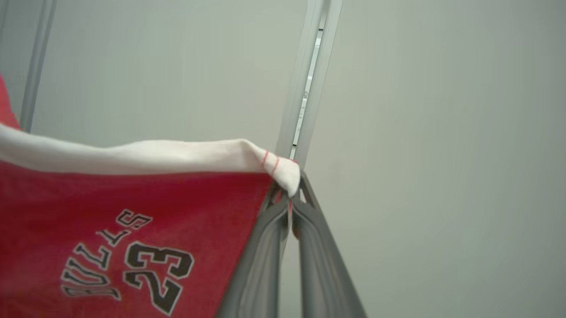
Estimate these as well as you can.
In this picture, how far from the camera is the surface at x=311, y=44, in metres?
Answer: About 0.418 m
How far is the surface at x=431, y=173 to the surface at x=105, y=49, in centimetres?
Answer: About 72.0 cm
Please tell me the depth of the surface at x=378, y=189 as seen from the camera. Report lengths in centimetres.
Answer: About 41.0 cm
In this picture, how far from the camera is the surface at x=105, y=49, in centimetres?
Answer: About 46.6 cm
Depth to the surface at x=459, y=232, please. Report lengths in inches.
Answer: About 15.7 in
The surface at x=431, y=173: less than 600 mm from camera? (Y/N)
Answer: Y
